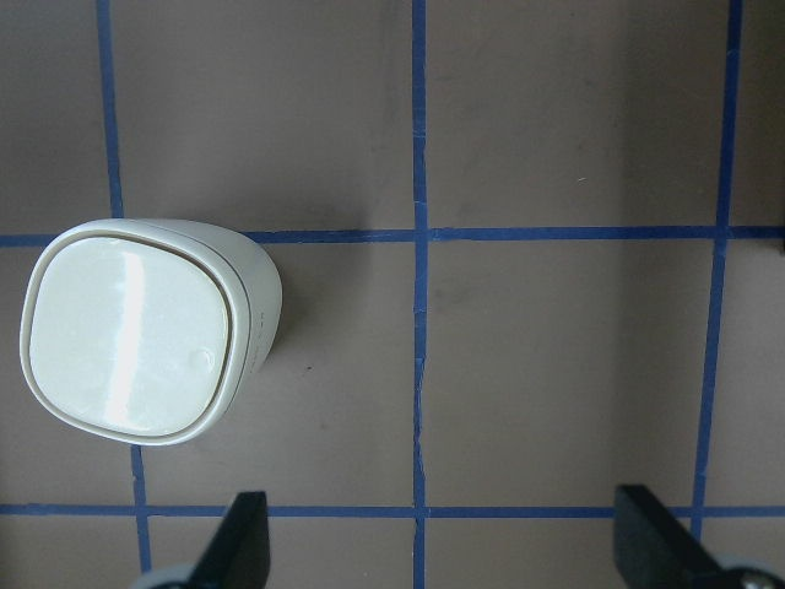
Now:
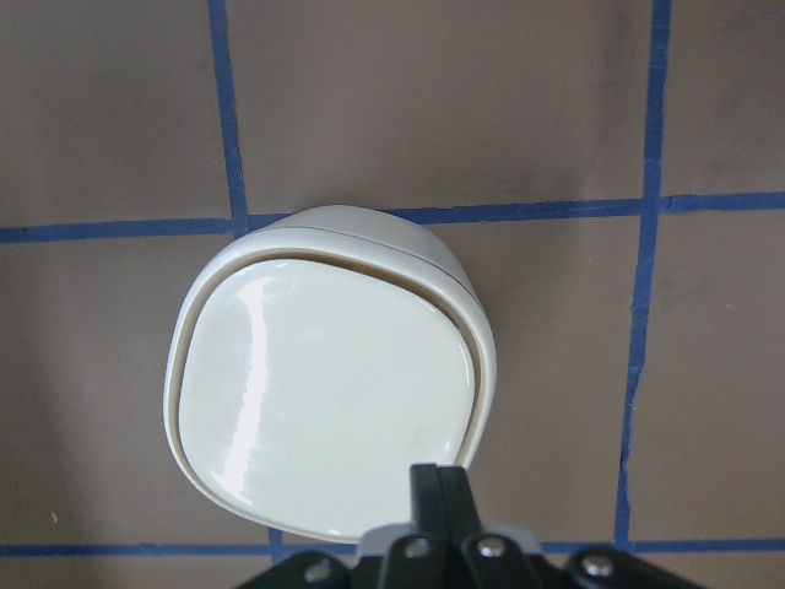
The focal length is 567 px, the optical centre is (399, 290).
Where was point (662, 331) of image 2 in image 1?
[438, 331]
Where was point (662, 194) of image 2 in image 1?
[429, 227]
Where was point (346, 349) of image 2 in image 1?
[140, 301]
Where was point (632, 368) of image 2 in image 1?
[417, 360]
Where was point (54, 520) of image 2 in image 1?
out of view
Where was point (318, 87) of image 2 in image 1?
[179, 142]
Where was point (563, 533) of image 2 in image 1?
[372, 499]
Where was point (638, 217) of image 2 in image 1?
[413, 243]
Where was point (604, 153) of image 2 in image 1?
[385, 196]
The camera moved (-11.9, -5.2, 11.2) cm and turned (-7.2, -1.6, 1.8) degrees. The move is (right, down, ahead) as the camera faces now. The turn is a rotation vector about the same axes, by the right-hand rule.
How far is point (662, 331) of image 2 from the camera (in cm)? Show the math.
In image 1: (438, 331)
Lens distortion: small
Without the rotation = (438, 331) rotated by (7.2, 1.6, -1.8) degrees = (454, 258)
Shift in x = 454 - 662 = -208 px
Pixels from centre = 454 - 399 = 55 px
Depth = (focal length * move right - pixels from centre * move ahead) / shift = (567 * (-11.9) - 55 * 11.2) / (-208) = (-6747.3 - 616) / (-208) = -7363.3 / (-208) = 35.4 cm
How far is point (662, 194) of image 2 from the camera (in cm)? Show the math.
In image 1: (429, 227)
Lens distortion: small
Without the rotation = (429, 227) rotated by (7.2, 1.6, -1.8) degrees = (443, 152)
Shift in x = 443 - 662 = -219 px
Pixels from centre = 443 - 399 = 44 px
Depth = (focal length * move right - pixels from centre * move ahead) / shift = (567 * (-11.9) - 44 * 11.2) / (-219) = (-6747.3 - 492.8) / (-219) = -7240.1 / (-219) = 33.1 cm
